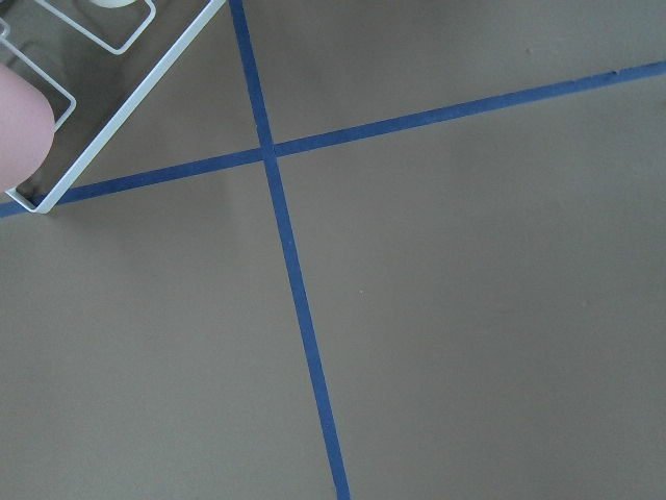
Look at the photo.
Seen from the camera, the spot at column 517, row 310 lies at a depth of 35.8 centimeters.
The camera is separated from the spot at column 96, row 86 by 35.3 centimeters.
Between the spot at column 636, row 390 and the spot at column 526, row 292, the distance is 11.0 centimeters.
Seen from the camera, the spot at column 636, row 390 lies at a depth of 35.9 centimeters.
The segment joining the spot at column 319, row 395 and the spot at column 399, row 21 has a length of 28.2 centimeters.
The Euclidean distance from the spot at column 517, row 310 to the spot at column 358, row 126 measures 18.0 centimeters.
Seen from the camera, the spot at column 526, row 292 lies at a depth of 35.8 centimeters.
